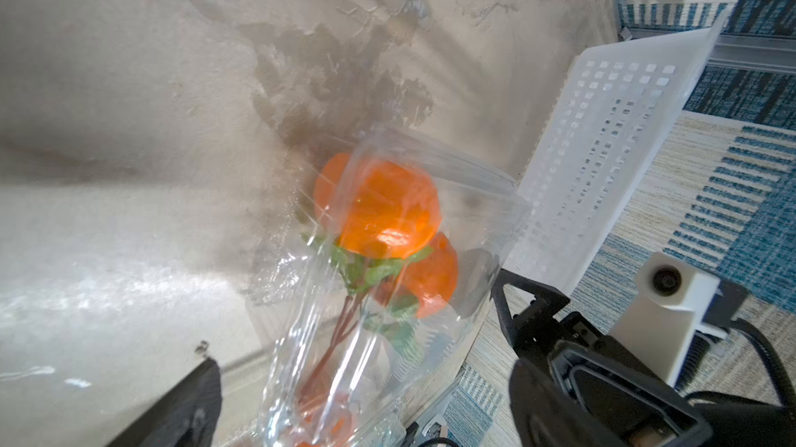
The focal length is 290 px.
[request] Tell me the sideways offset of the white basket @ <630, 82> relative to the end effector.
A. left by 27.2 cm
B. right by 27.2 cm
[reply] B
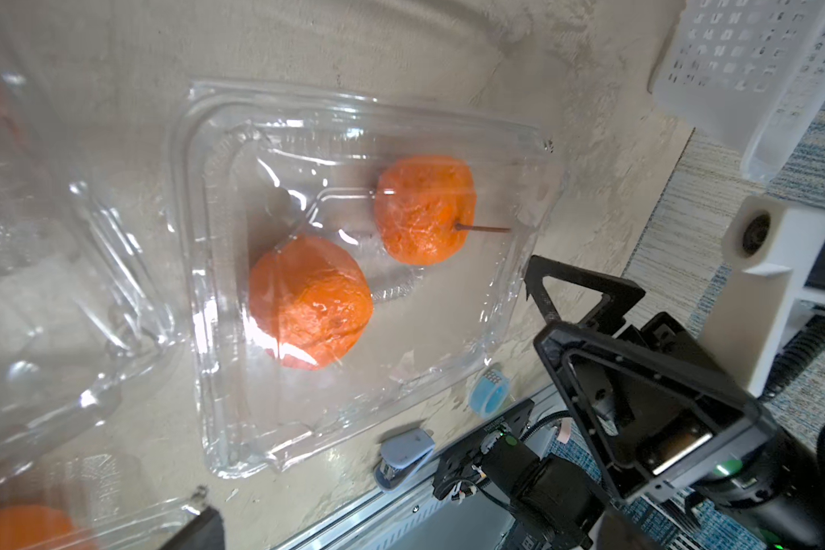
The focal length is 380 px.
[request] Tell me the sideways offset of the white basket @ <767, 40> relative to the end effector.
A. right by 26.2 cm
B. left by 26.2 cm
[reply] A
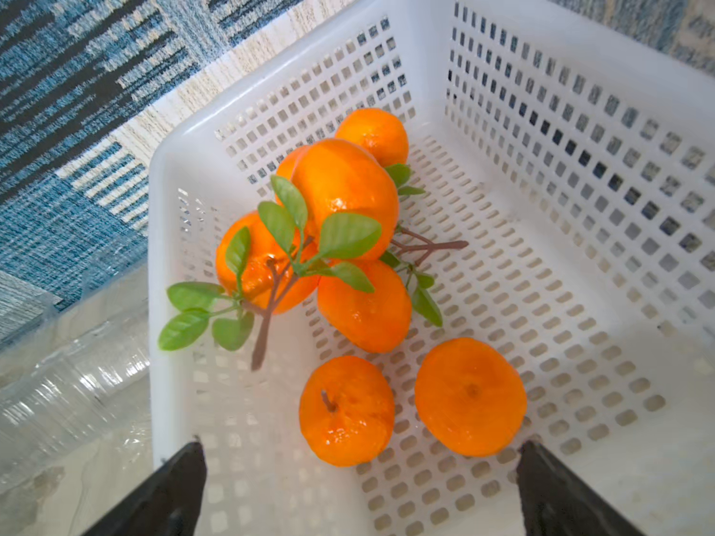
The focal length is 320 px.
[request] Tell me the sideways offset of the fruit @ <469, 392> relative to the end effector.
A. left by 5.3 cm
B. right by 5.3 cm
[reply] B
